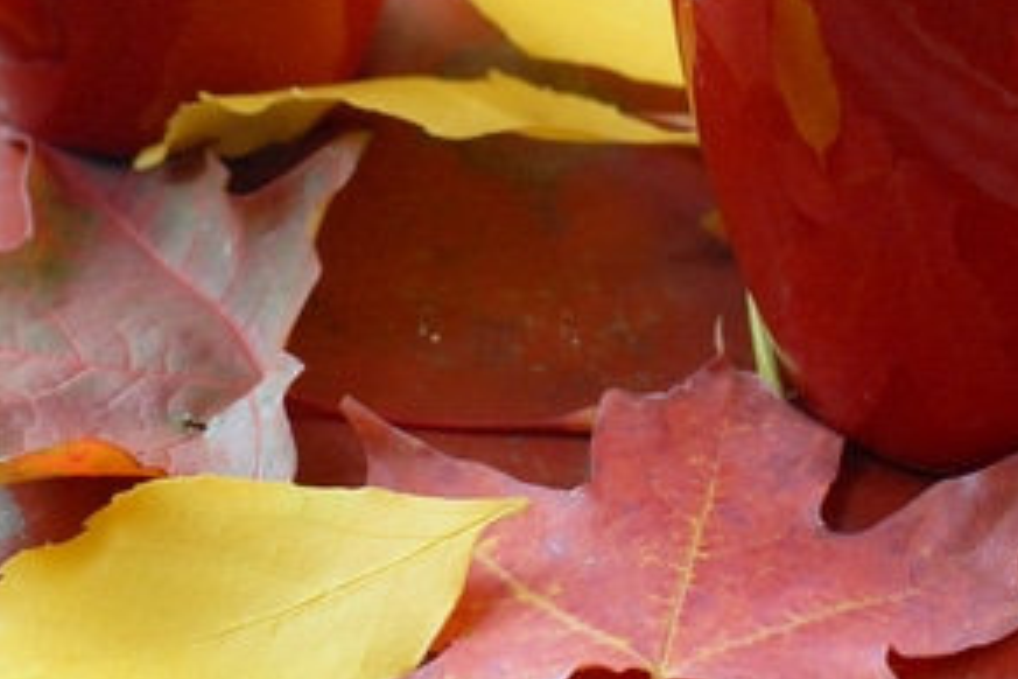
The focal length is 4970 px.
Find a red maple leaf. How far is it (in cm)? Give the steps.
Pixel: (729, 565)
Edges: (372, 481), (1016, 579)
Apparent size = √((1016 − 372)² + (579 − 481)²) = 651 px
Physical size ≈ 7.7 cm
Distance = focal length × physical size ÷ apparent size = 4970 × 7.7 ÷ 651 = 58.8 cm
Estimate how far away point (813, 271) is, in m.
0.61
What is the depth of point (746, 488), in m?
0.60
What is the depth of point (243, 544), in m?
0.59
